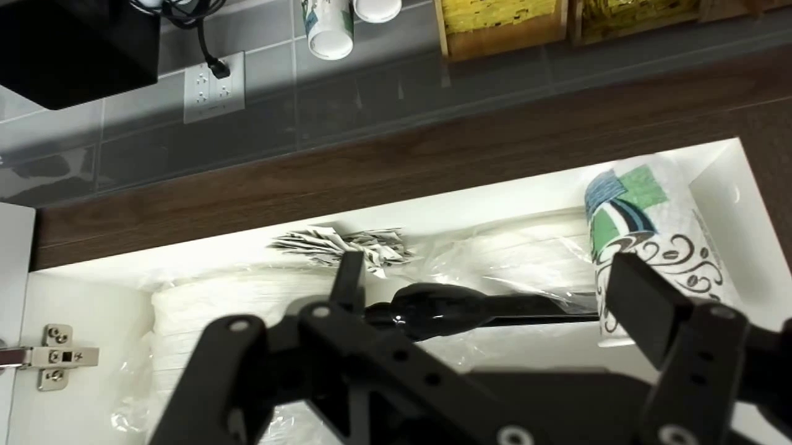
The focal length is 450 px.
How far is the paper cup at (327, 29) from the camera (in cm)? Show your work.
Physical size: about 6.1 cm
Edges: (305, 29), (352, 29)
Size in the image = 352 - 305 = 47 px
Distance = focal length * physical size / size in the image = 450 * 6.1 / 47 = 58.4 cm
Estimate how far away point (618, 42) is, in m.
0.653
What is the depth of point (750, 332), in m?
0.117
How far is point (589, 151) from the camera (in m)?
0.300
